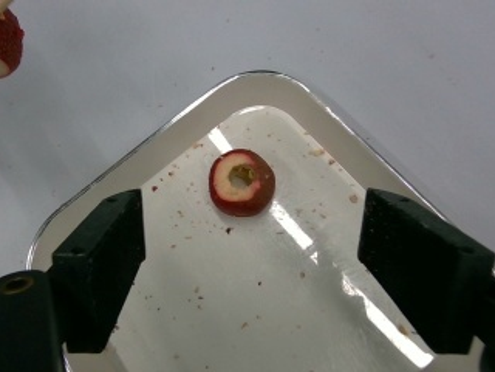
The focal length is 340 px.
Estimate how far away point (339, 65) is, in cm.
17.1
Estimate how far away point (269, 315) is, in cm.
14.0
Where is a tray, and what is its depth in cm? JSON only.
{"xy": [257, 298], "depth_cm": 14.3}
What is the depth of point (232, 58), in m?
0.182
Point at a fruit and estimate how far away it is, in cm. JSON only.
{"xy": [242, 175], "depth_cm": 14.2}
